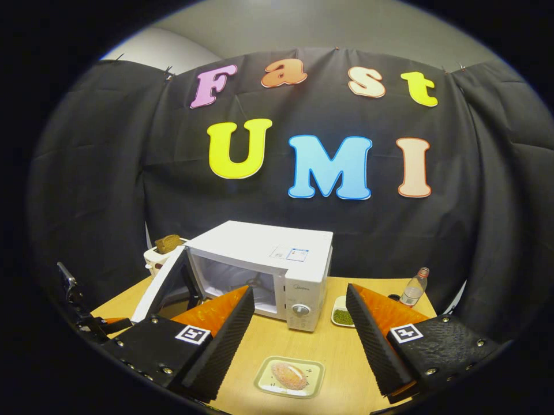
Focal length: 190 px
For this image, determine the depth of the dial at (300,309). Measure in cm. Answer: 36.6
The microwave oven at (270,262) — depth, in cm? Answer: 41.0
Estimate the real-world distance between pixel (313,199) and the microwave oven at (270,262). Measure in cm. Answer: 42.9
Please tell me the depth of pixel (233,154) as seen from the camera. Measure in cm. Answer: 82.4
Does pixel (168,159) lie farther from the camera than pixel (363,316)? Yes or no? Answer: yes
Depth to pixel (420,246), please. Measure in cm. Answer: 62.0
